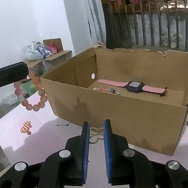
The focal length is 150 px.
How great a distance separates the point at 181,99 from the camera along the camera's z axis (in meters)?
0.313

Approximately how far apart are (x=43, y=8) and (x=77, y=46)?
59.5 centimetres

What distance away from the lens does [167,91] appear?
13.79 inches

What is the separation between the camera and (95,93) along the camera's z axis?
214 mm

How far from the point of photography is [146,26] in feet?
6.966

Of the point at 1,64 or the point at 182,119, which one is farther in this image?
the point at 1,64

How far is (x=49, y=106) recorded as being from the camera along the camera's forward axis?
0.396m

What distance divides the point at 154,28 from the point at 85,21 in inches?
50.83

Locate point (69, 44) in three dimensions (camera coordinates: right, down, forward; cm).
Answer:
(-25.4, -50.7, 140.3)

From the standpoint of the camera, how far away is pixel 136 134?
0.216 metres

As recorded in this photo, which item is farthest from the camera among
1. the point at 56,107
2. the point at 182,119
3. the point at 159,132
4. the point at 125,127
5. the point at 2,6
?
the point at 2,6

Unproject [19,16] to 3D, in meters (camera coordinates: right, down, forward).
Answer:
(-0.844, -0.866, 1.303)

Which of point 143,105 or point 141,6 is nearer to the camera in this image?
point 143,105

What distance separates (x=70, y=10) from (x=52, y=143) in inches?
51.76

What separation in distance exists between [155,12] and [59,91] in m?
2.298

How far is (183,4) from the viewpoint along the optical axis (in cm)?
150.8

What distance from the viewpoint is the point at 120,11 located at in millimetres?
2205

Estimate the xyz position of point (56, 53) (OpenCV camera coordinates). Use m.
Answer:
(-0.400, -0.436, 1.482)

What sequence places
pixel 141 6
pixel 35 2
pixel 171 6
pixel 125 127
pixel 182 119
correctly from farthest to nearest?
pixel 141 6 → pixel 171 6 → pixel 35 2 → pixel 125 127 → pixel 182 119

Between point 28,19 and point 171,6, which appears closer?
point 28,19

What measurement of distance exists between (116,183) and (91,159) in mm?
183

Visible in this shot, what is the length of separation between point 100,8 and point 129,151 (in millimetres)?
1563

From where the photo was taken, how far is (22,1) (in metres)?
1.257
